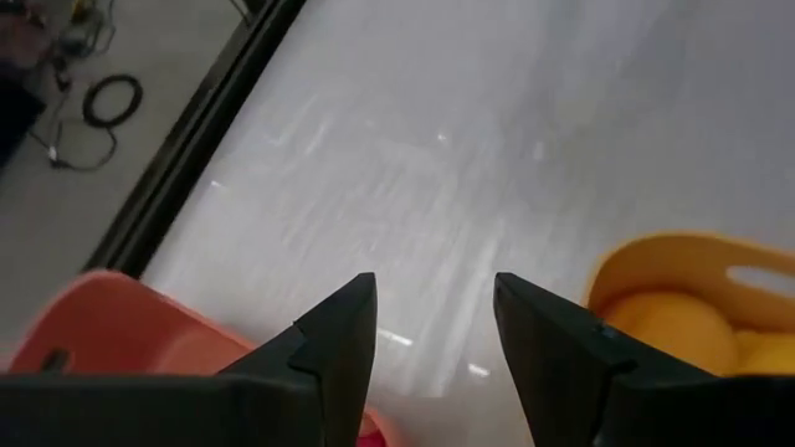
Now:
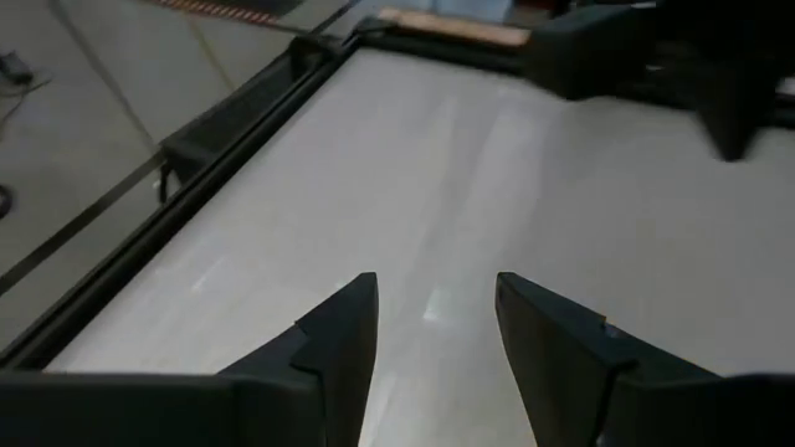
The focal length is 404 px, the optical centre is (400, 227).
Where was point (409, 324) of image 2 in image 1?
[540, 116]
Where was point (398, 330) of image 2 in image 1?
[527, 124]
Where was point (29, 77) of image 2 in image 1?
out of view
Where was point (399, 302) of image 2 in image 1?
[526, 93]
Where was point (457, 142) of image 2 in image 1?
out of view
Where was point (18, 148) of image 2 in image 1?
[130, 41]
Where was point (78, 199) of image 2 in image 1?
[190, 81]
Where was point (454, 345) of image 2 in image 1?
[598, 133]
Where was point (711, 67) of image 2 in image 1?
out of view
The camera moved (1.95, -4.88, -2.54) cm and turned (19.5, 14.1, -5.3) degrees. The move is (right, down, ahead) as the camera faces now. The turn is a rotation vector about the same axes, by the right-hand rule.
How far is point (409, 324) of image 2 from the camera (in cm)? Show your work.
In image 1: (540, 116)
Lens distortion: small
With the camera's turn undone = (540, 116) rotated by (-19.5, -14.1, 5.3) degrees = (435, 267)
Disparity in y = 267 − 324 = -57 px
Pixels from centre = 267 − 227 = 40 px
Depth = (focal length × move down − pixels from centre × move ahead) ÷ disparity = (404 × (-4.88) − 40 × (-2.54)) ÷ (-57) = (-1971.52 − (-101.6)) ÷ (-57) = -1869.92 ÷ (-57) = 32.8 cm
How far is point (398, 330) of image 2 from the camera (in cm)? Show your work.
In image 1: (527, 124)
Lens distortion: small
With the camera's turn undone = (527, 124) rotated by (-19.5, -14.1, 5.3) degrees = (423, 273)
Disparity in y = 273 − 330 = -57 px
Pixels from centre = 273 − 227 = 46 px
Depth = (focal length × move down − pixels from centre × move ahead) ÷ disparity = (404 × (-4.88) − 46 × (-2.54)) ÷ (-57) = (-1971.52 − (-116.84)) ÷ (-57) = -1854.68 ÷ (-57) = 32.5 cm
